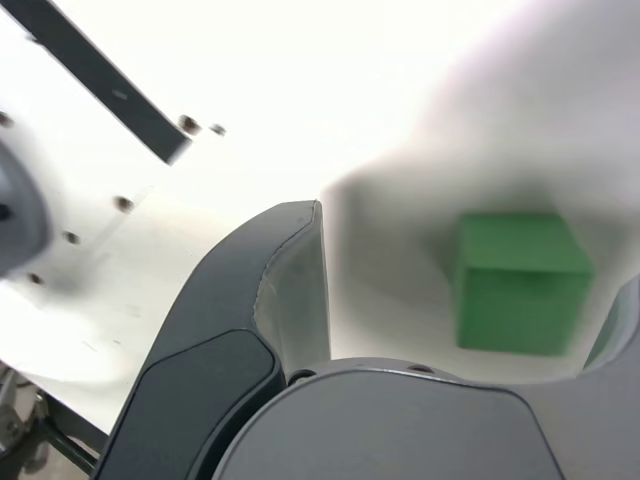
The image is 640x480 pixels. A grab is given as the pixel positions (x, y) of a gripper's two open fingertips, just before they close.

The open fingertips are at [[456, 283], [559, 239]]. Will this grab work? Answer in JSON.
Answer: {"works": false, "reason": "too_narrow"}

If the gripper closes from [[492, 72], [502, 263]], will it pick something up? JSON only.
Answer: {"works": false, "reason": "finger_hits_object"}

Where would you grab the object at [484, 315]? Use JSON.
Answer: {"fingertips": [[432, 292], [592, 226]]}

